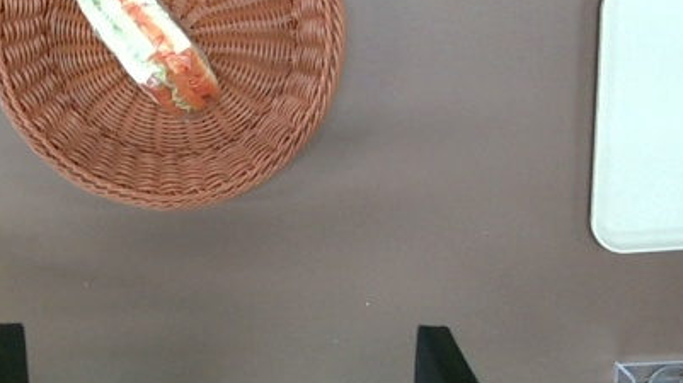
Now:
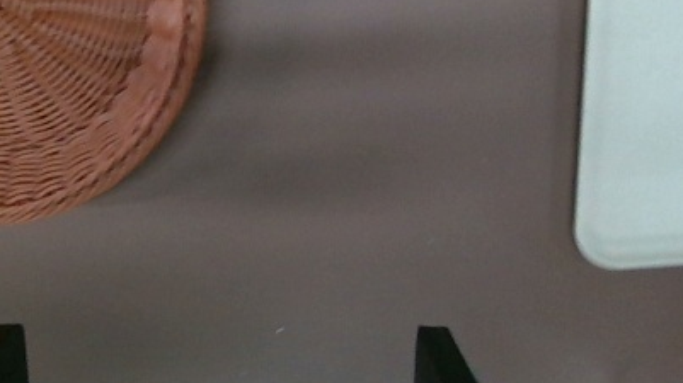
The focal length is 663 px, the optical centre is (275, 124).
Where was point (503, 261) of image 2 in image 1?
[538, 248]
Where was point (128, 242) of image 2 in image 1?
[256, 230]
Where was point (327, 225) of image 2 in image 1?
[408, 218]
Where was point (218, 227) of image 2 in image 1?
[326, 219]
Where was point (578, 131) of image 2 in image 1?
[592, 150]
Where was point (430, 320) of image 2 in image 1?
[482, 296]
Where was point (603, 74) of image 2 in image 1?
[610, 108]
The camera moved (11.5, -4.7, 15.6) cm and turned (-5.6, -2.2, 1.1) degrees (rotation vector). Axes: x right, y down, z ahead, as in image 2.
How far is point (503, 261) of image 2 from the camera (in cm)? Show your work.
In image 1: (538, 248)
Lens distortion: small
Corrected for the turn = (538, 248) rotated by (5.6, 2.2, -1.1) degrees = (566, 178)
Disparity in y = 178 − 261 = -83 px
Pixels from centre = 178 − 124 = 54 px
Depth = (focal length × move down − pixels from centre × move ahead) ÷ disparity = (663 × (-4.7) − 54 × 15.6) ÷ (-83) = (-3116.1 − 842.4) ÷ (-83) = -3958.5 ÷ (-83) = 47.7 cm
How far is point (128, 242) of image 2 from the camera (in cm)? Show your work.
In image 1: (256, 230)
Lens distortion: small
Corrected for the turn = (256, 230) rotated by (5.6, 2.2, -1.1) degrees = (283, 164)
Disparity in x = 283 − 128 = 155 px
Pixels from centre = 283 − 275 = 8 px
Depth = (focal length × move right − pixels from centre × move ahead) ÷ disparity = (663 × 11.5 − 8 × 15.6) ÷ 155 = (7624.5 − 124.8) ÷ 155 = 7499.7 ÷ 155 = 48.4 cm
